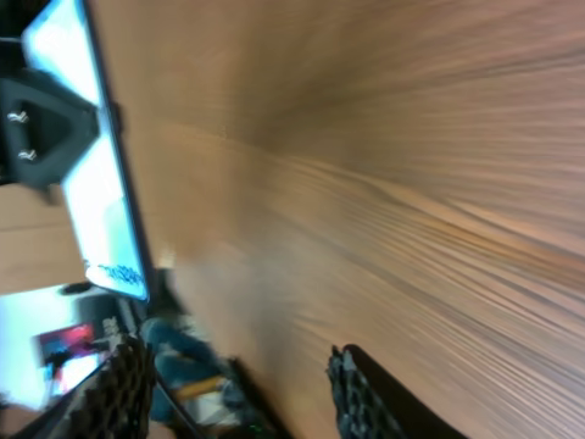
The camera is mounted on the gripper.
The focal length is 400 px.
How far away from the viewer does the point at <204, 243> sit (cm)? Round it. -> 71 cm
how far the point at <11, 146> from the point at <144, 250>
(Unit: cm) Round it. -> 10 cm
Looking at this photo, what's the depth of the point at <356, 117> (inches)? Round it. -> 13 in
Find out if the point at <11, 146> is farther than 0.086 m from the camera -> yes
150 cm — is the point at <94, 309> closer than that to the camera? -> no
